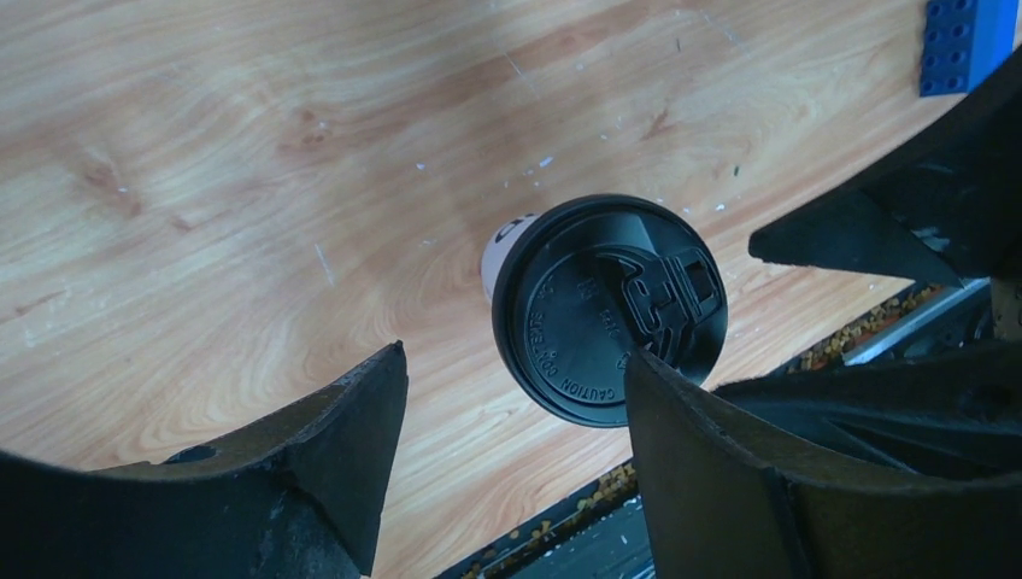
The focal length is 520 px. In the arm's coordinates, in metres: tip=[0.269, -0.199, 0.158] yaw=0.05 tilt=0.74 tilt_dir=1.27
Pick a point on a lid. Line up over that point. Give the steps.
Lid: pixel (592, 308)
Going straight down, the gripper lands at: (433, 272)
Offset right in the picture ≈ 0.038 m
Offset up in the picture ≈ 0.005 m (measured in the arm's xy plane; from this camera angle, the point appears below the landing spot)
Picture right, in the arm's axes = (cos(yaw), sin(yaw)) = (cos(0.05), sin(0.05)) = (0.999, 0.050)
Picture up, in the arm's axes = (-sin(yaw), cos(yaw)) = (-0.050, 0.999)
Move = offset right * picture right + offset up * picture up = 0.038 * (0.999, 0.050) + 0.005 * (-0.050, 0.999) = (0.038, 0.007) m
New position = tip + move = (0.269, -0.199) + (0.038, 0.007) = (0.307, -0.192) m
Distance to move = sqrt(0.038^2 + 0.007^2) = 0.039 m
Lined up before the move (within 0.02 m)? 0.039 >= 0.02, so no
